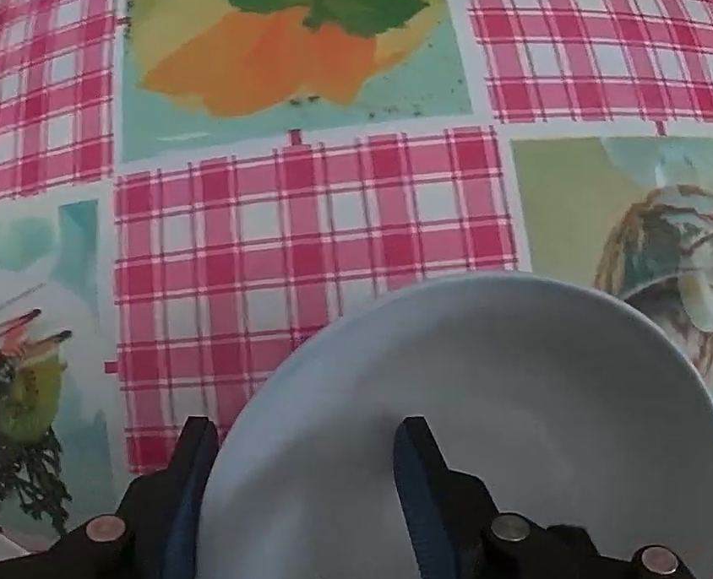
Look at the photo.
Question: Which would the camera see as farther away: the checked tablecloth at <321, 243> or the pale blue bowl at <515, 420>?
(A) the checked tablecloth (B) the pale blue bowl
Answer: A

Question: From the camera, how far is point <223, 403>?
(A) 0.690 m (B) 0.145 m (C) 1.506 m (D) 0.316 m
Answer: B

Question: How far does point <197, 524> lie from the point of view of this shot?
(A) 0.086 m (B) 0.177 m
Answer: A

Question: How far back from the lens is point <599, 89>?
(A) 0.295 m (B) 0.152 m
Answer: B

Question: Note to self: check how much farther point <471, 179> is from the camera than point <688, 524>.
(A) 0.029 m (B) 0.014 m (C) 0.057 m
Answer: C

Question: depth check: point <306, 316> beyond point <11, 554>?
(A) No (B) Yes
Answer: B

Question: Please determine how far apart point <11, 554> and the pale blue bowl at <515, 420> are.
(A) 0.118 m (B) 0.172 m (C) 0.082 m
Answer: A

